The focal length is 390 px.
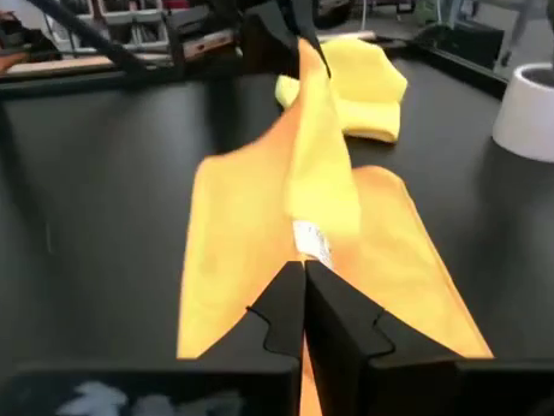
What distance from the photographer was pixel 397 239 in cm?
31.6

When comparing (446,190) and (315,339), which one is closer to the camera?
(315,339)

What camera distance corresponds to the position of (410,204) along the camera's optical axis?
1.171ft

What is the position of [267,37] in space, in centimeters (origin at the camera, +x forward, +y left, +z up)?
(31.1, 0.8, 13.6)

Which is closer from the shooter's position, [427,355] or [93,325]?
[427,355]

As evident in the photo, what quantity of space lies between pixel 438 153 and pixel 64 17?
20.56 inches

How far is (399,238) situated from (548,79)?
0.268m

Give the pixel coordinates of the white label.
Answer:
(311, 242)

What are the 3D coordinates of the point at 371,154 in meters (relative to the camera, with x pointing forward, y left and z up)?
(0.434, -0.104, 0.059)

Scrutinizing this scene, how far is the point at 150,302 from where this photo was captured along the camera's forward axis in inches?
10.48

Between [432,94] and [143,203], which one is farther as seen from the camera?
[432,94]

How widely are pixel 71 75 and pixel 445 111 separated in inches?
21.64

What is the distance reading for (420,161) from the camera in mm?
424

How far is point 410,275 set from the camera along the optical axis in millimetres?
285

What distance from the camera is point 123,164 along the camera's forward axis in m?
0.409

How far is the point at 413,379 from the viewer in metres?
0.045

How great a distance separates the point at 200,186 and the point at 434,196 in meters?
0.222

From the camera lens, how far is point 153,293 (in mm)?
272
